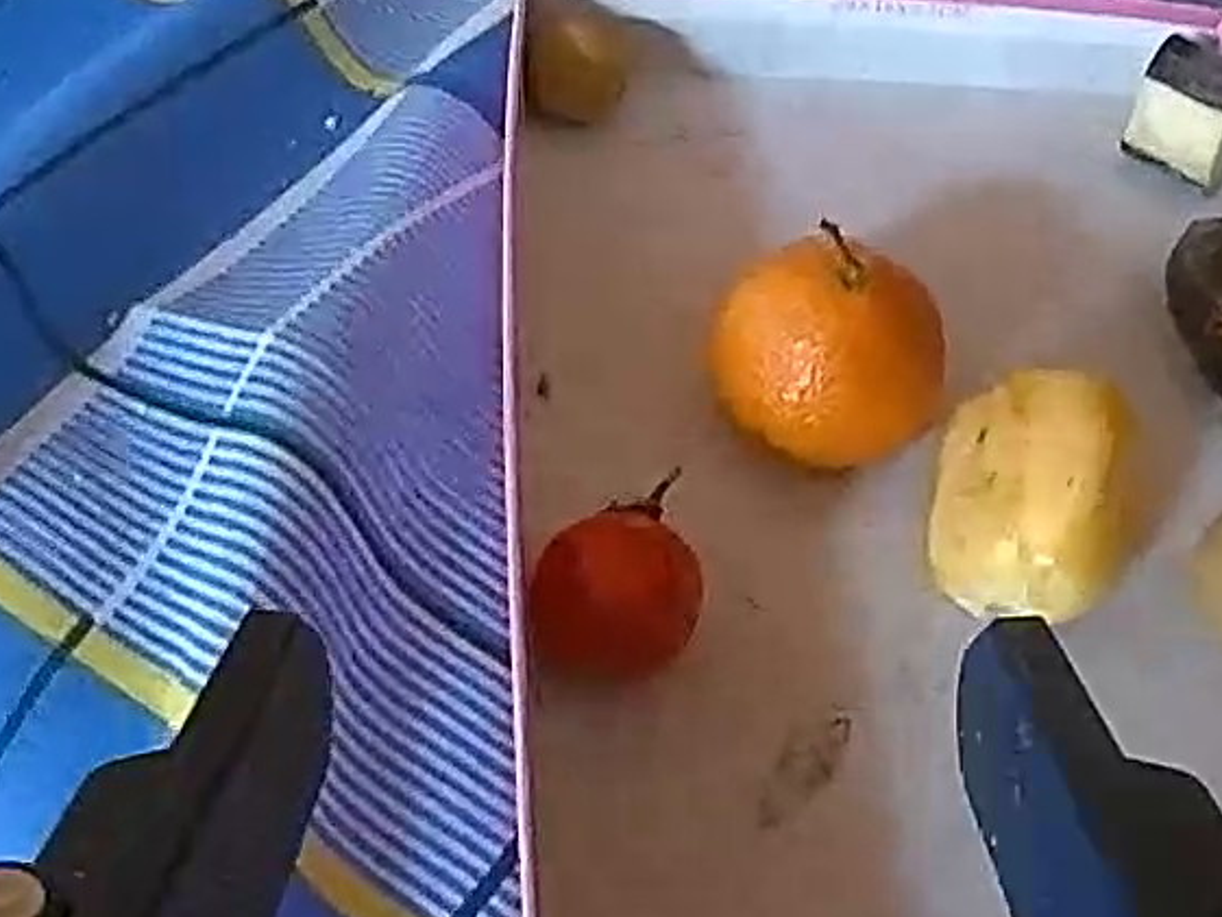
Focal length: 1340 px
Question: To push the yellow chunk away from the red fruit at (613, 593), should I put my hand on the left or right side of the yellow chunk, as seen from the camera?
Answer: left

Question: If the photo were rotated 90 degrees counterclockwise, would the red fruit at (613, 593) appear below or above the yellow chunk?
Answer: below

